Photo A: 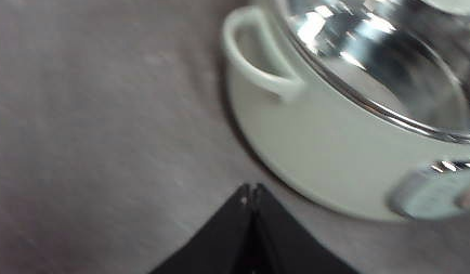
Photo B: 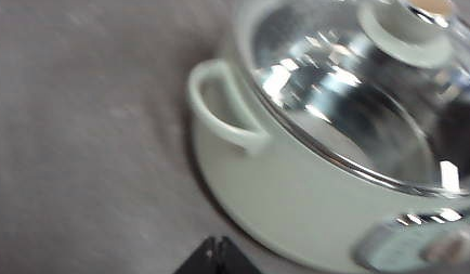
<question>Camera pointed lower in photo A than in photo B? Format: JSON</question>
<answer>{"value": "yes"}</answer>
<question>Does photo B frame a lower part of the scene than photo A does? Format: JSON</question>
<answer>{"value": "no"}</answer>
